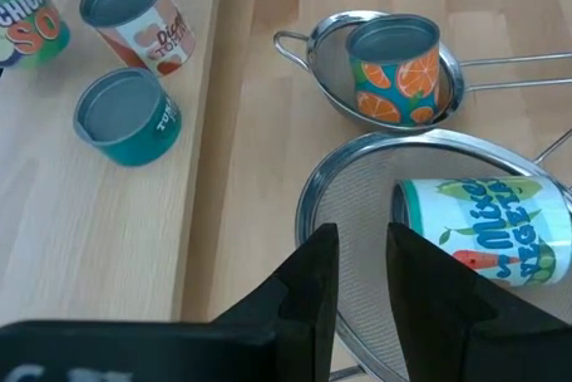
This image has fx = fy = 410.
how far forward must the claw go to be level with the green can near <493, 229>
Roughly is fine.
9 centimetres.
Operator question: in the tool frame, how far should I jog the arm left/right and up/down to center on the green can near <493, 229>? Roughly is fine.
Right by 8 centimetres and down by 5 centimetres.
